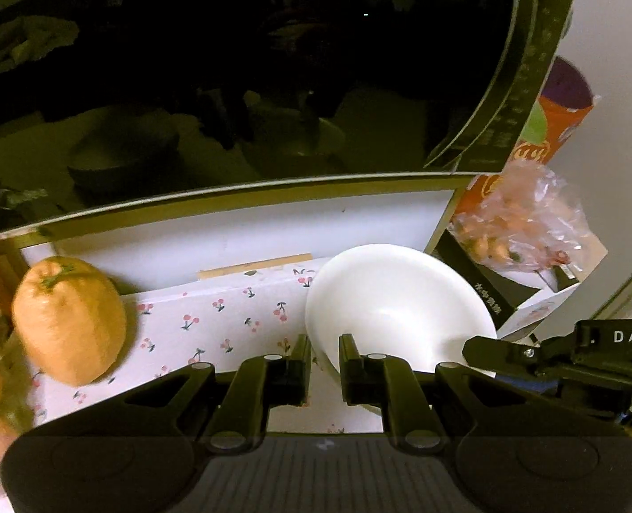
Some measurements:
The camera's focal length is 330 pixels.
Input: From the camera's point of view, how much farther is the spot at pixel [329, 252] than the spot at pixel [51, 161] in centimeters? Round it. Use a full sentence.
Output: Along the viewing axis, the spot at pixel [329, 252] lies beyond the spot at pixel [51, 161] by 22 cm.
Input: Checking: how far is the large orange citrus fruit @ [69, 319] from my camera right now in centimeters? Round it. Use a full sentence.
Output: The estimated depth of the large orange citrus fruit @ [69, 319] from the camera is 17 cm.
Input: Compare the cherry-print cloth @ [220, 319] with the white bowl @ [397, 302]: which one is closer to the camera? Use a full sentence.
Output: Looking at the cherry-print cloth @ [220, 319] and the white bowl @ [397, 302], what sits nearer the lens is the white bowl.
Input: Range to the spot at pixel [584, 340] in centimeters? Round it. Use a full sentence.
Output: From where the picture was taken, the spot at pixel [584, 340] is about 11 cm away.
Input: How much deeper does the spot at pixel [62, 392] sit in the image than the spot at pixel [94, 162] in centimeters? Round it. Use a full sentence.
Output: The range offset of the spot at pixel [62, 392] beyond the spot at pixel [94, 162] is 4 cm.
